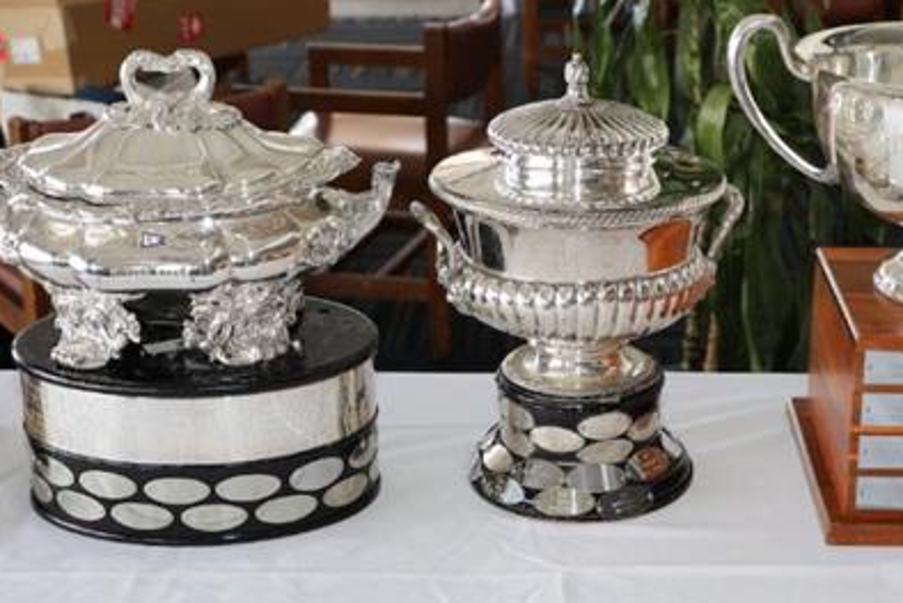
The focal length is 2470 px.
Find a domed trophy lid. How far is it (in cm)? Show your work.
Location: (576, 147)
Opposite edges: (493, 145), (658, 150)
Size in the image = √((658 - 493)² + (150 - 145)²) = 165 px
Physical size ≈ 13.8 cm
Distance from the camera = focal length · physical size / size in the image = 2470 · 13.8 / 165 = 206.6 cm
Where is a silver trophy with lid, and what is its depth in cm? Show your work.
Location: (580, 294)
Opposite edges: (580, 60), (580, 514)
Size in the image = 514 - 60 = 454 px
Physical size ≈ 38.3 cm
Distance from the camera = focal length · physical size / size in the image = 2470 · 38.3 / 454 = 208.4 cm
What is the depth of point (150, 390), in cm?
202.1
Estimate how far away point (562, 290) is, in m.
2.052
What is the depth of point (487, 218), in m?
2.048
